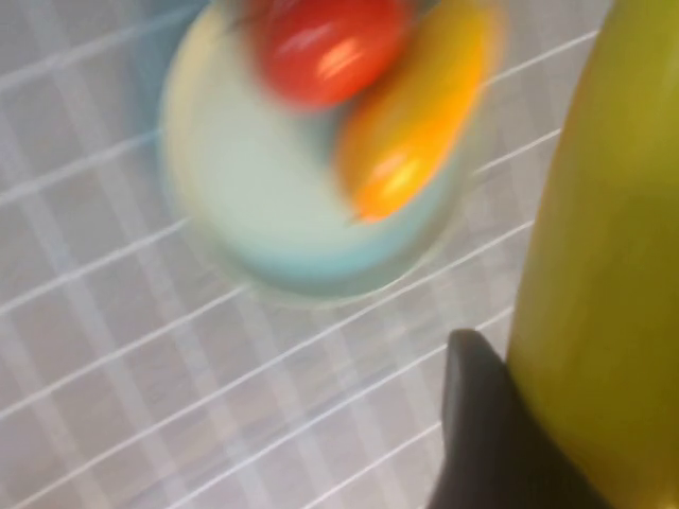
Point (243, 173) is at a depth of 14.3 in.
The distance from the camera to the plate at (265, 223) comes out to 14.7 in.
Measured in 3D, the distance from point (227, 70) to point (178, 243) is 3.9 in.
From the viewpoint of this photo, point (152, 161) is 13.4 in away.
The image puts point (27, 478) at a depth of 13.8 in.
